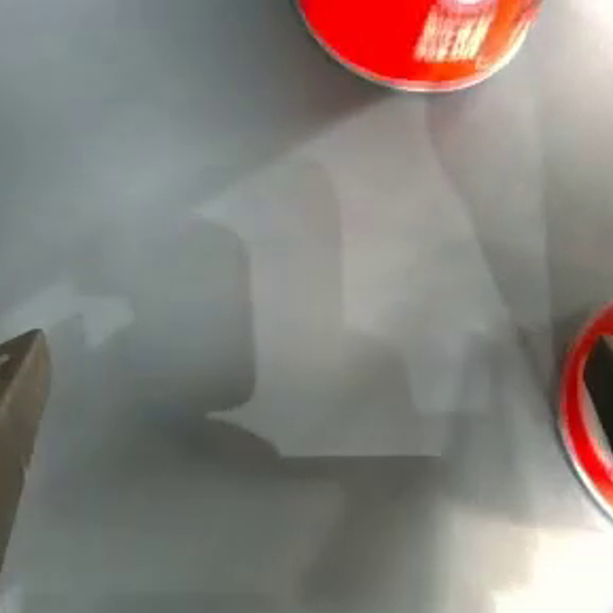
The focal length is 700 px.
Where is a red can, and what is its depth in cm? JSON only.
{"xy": [421, 41], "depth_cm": 17.6}
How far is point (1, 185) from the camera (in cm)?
18.3
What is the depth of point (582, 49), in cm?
20.9
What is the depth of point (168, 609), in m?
0.157
